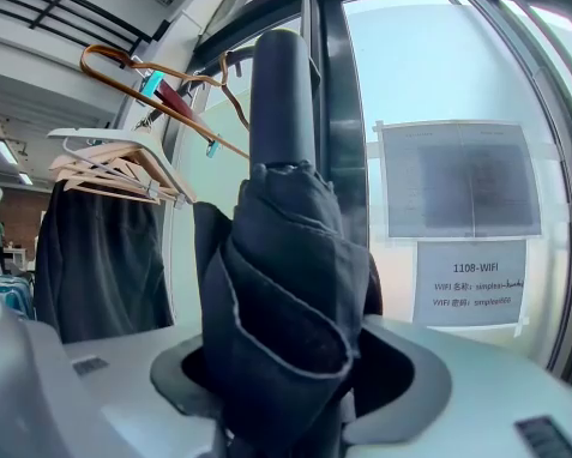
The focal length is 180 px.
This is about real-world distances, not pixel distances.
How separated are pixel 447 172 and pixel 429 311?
341 mm

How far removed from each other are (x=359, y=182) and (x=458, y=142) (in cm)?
28.8

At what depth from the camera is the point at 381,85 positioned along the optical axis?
0.407m

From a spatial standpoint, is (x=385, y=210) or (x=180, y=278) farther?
(x=180, y=278)

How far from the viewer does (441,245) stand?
333 millimetres

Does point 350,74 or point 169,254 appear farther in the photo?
point 169,254

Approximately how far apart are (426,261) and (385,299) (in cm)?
13.4

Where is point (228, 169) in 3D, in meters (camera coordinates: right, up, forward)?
(-0.242, 0.244, 0.717)

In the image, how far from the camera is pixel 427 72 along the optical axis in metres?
0.332

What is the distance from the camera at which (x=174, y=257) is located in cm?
94.1

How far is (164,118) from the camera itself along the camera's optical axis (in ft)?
2.896

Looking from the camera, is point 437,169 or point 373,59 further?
point 373,59

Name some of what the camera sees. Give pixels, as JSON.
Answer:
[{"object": "white paper sheet", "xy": [474, 282]}, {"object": "umbrella", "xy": [284, 305]}]

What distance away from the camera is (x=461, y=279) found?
30.4 centimetres

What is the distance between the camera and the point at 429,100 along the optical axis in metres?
0.338

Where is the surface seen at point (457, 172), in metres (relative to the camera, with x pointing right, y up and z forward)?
(0.410, 0.133, 0.313)

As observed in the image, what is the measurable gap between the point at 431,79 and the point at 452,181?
0.325 m

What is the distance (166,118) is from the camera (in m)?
0.887
